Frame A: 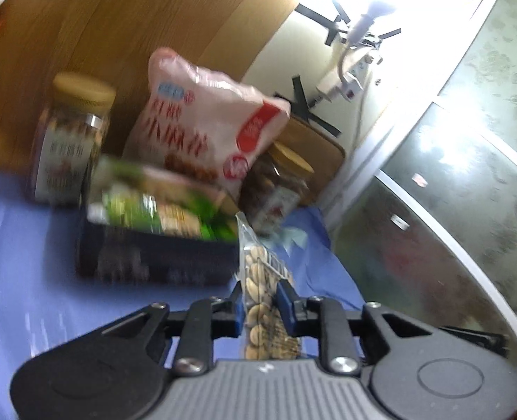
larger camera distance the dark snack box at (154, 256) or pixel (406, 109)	pixel (406, 109)
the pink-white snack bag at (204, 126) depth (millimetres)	331
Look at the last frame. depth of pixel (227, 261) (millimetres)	294
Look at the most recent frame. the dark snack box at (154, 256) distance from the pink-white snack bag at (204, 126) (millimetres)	184
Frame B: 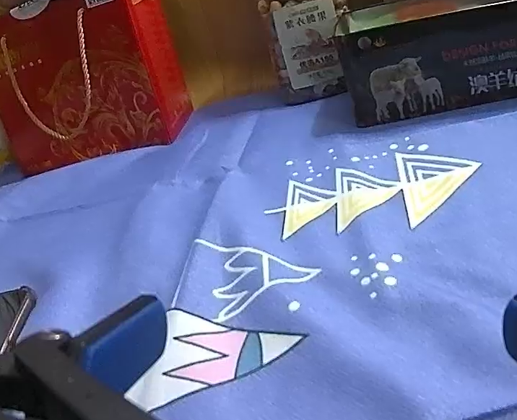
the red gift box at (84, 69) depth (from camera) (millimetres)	502
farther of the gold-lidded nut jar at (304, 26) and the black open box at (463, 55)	gold-lidded nut jar
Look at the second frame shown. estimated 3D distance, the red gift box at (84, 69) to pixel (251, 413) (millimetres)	396
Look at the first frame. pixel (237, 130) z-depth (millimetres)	369
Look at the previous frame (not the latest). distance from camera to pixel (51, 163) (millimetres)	220
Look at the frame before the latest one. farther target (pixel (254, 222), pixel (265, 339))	pixel (254, 222)
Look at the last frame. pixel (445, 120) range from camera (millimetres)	398
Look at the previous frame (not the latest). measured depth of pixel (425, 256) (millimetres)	505
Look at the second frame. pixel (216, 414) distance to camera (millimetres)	229
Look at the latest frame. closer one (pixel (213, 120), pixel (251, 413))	pixel (251, 413)
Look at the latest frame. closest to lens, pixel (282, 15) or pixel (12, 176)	pixel (282, 15)
